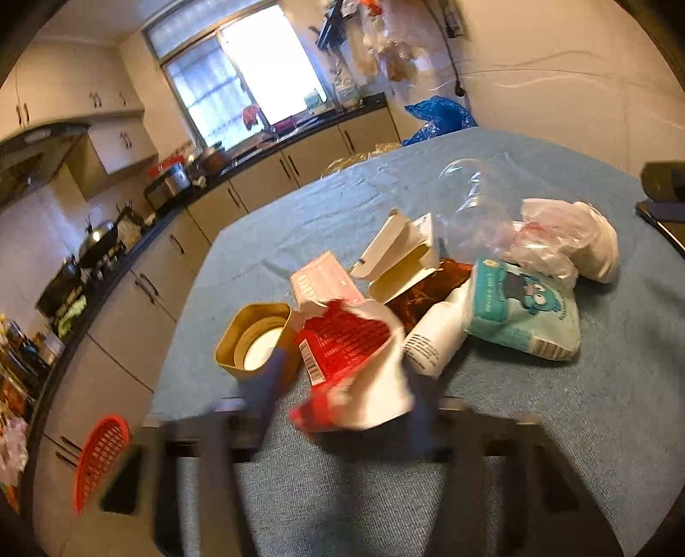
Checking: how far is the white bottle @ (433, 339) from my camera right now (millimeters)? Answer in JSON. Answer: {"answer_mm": 132}
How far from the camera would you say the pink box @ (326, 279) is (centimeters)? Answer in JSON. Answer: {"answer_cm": 21.8}
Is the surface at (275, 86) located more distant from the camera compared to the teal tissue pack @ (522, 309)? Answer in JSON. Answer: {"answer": true}
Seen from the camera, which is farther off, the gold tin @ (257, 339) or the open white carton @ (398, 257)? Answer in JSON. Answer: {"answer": "gold tin"}
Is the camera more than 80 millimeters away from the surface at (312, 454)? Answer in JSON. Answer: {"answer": true}
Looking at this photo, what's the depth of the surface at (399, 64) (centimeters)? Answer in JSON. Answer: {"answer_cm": 86.2}
